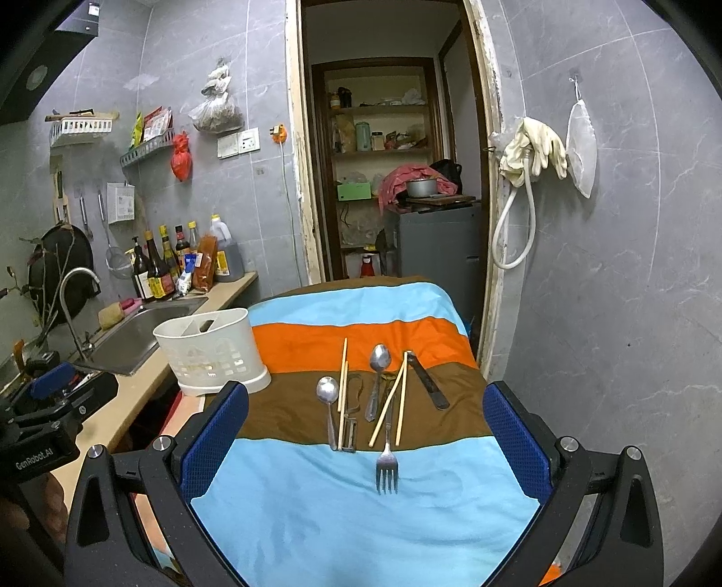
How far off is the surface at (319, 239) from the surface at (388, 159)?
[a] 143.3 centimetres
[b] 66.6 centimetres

a

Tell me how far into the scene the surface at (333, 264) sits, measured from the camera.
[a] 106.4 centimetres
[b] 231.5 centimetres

b

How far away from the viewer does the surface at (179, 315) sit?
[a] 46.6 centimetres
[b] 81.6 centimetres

b

